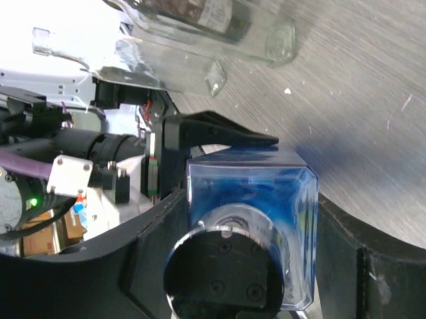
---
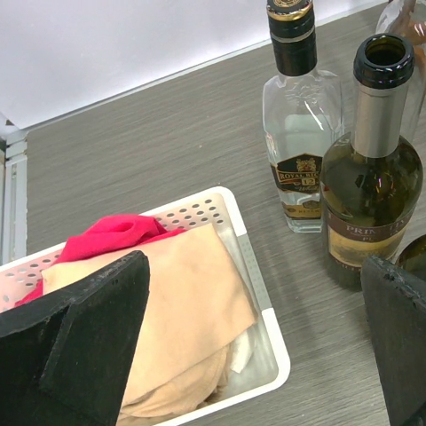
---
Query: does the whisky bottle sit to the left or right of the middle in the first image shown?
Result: Left.
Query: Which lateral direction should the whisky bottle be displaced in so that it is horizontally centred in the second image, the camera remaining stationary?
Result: Left.
